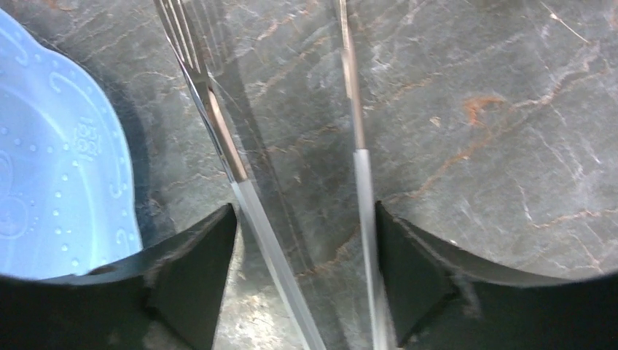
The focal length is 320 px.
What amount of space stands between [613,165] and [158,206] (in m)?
0.221

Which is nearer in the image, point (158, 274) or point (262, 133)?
point (158, 274)

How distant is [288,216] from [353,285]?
47 millimetres

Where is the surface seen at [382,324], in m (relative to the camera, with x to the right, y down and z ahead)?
(0.036, 0.072, 0.152)

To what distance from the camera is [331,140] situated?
0.516 ft

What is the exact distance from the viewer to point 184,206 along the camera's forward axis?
6.48 inches

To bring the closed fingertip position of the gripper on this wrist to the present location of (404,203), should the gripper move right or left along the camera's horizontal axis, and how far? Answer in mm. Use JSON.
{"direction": "right", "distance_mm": 49}

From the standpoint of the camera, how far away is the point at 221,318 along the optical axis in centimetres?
16.1

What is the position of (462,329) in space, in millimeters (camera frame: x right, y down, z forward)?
(34, 33, 68)

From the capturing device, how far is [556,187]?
0.478 ft

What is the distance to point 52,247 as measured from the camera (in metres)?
0.168

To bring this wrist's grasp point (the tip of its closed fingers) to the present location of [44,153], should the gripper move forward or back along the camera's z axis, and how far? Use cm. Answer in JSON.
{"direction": "forward", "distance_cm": 2.0}

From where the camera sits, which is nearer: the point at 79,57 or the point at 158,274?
the point at 158,274

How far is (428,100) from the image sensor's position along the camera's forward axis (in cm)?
15.3

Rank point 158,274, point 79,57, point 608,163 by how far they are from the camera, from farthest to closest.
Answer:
point 79,57
point 608,163
point 158,274

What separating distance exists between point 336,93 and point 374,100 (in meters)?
0.019

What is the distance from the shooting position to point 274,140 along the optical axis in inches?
6.31

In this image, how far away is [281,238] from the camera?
0.159 metres

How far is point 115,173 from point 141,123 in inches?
1.21

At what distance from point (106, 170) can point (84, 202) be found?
0.025 meters

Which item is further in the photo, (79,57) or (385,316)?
(79,57)

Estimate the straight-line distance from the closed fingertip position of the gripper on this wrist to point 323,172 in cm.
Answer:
2.2

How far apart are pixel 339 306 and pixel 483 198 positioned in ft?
0.284

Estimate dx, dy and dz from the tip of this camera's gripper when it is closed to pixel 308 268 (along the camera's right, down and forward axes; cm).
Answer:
(0.2, 2.9, 0.7)

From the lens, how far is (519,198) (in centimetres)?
14.7

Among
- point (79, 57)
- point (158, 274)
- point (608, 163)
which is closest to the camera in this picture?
point (158, 274)

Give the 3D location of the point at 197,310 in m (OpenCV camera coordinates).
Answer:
(-0.035, 0.043, 0.099)
